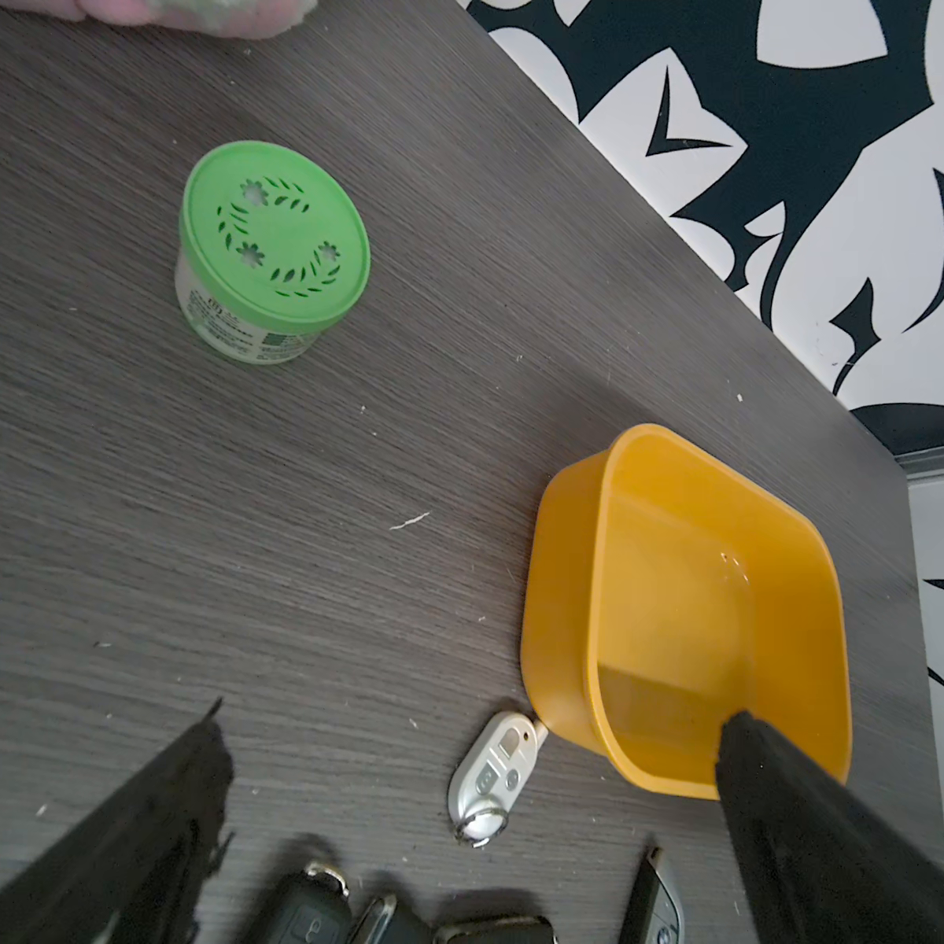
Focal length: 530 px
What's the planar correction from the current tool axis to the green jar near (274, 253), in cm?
The alignment correction needed for the green jar near (274, 253) in the gripper's frame is 7.1 cm left and 6.3 cm up.
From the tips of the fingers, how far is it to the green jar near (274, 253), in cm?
I estimate 17.3 cm.
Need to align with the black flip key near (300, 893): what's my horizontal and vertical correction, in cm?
Move 6.0 cm left and 12.8 cm down to align with the black flip key near (300, 893).
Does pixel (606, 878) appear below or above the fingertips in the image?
In the image, pixel (606, 878) is below the fingertips.
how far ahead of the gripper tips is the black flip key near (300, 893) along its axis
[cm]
Close to 4.0 cm.
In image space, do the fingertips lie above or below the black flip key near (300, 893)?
The fingertips appear above the black flip key near (300, 893) in the frame.
